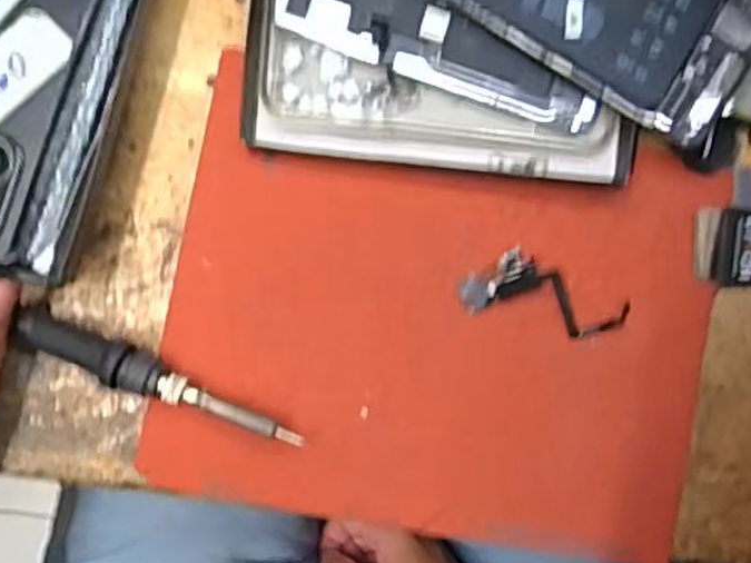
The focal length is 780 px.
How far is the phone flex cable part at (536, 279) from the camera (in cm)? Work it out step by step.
Edge pixels: (468, 275), (628, 317)
True size ≈ 7.9 cm
Size in the image = √((628 − 468)² + (317 − 275)²) = 165 px
Distance = focal length × true size ÷ size in the image = 780 × 7.9 ÷ 165 = 37.3 cm
